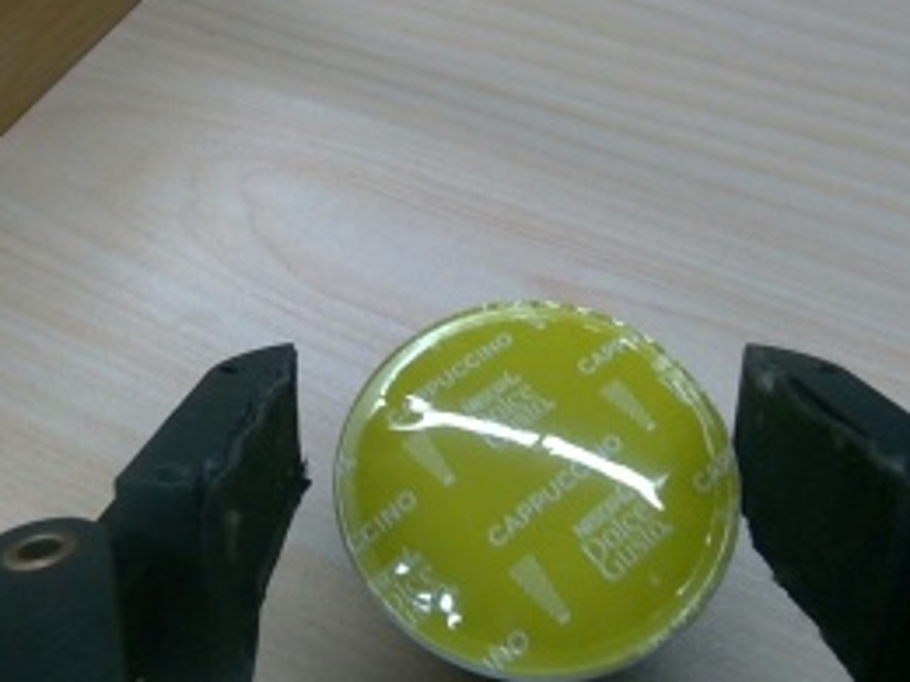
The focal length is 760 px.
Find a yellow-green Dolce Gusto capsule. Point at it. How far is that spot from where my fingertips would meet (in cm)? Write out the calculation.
Where the fingertips would meet: at (510, 404), depth ~ 11.2 cm
Yellow-green Dolce Gusto capsule: at (540, 480), depth ~ 8.4 cm
Ahead = object depth - fingertip depth = 8.4 - 11.2 = -2.8 cm
Right of the fingertips ~ 0.1 cm
Down from the fingertips ~ 0.6 cm
Total distance = sqrt(ahead**2 + right**2 + down**2) = sqrt((-2.8)**2 + 0.1**2 + 0.6**2) = 2.9 cm
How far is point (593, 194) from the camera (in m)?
0.174
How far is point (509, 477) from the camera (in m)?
0.084
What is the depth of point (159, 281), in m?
0.158
